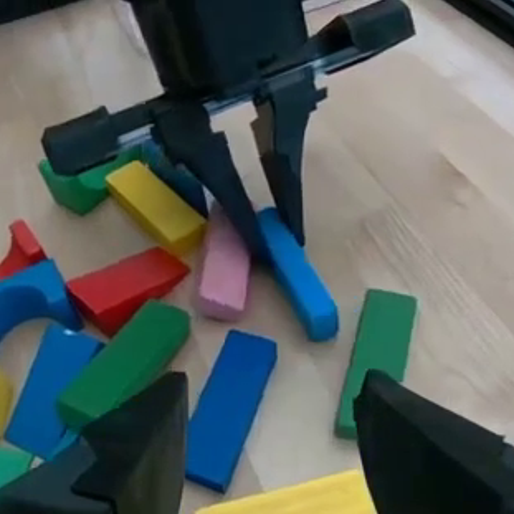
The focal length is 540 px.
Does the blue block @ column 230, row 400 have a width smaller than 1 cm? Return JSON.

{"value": false}

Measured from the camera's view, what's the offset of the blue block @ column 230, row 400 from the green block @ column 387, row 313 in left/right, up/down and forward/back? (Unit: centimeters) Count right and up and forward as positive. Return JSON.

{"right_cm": -7.5, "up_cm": -3.9, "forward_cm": -1.5}

